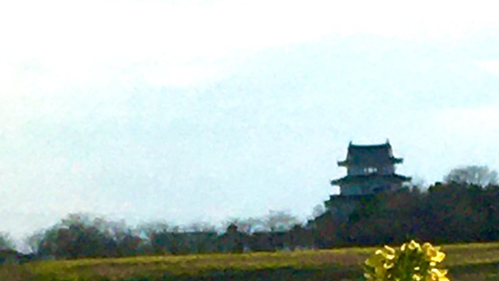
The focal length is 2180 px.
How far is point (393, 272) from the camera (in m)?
1.42
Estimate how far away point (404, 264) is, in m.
1.41
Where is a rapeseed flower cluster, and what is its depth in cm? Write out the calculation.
Location: (407, 276)
Opposite edges: (365, 276), (448, 278)
Size in the image = √((448 - 365)² + (278 - 276)²) = 83 px
Actual size ≈ 5.3 cm
Depth = focal length · actual size / size in the image = 2180 · 5.3 / 83 = 139.2 cm
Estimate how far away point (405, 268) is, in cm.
141.3
